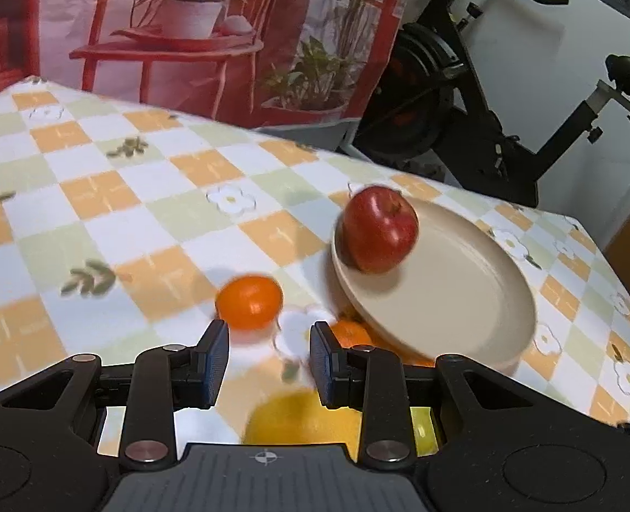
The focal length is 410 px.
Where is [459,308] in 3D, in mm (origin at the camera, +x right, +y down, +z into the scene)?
(124, 46, 334)

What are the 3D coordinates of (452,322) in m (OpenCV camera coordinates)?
(0.113, 0.055, 0.321)

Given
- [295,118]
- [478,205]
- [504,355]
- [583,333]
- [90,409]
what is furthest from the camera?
[295,118]

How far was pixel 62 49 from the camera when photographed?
56.4cm

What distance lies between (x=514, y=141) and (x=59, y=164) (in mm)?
1021

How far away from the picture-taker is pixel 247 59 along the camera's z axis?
0.886 meters

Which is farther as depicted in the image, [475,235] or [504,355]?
[475,235]

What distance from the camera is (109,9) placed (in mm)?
581

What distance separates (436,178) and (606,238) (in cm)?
70.9

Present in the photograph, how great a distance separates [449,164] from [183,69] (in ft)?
3.064

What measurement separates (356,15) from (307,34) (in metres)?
0.177

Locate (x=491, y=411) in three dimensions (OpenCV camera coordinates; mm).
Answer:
(35, 31, 72)

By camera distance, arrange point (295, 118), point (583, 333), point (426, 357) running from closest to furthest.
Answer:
point (426, 357) → point (583, 333) → point (295, 118)

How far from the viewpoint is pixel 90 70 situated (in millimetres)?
642

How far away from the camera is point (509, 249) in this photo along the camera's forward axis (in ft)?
1.467

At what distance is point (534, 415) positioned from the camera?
0.067 m

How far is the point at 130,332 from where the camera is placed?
0.754ft

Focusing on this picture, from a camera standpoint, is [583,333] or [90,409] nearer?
[90,409]

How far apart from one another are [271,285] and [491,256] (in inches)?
9.51

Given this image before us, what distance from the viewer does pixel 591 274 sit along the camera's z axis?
47.5cm

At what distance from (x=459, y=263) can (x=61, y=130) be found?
0.424 metres

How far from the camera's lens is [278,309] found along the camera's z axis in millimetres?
259
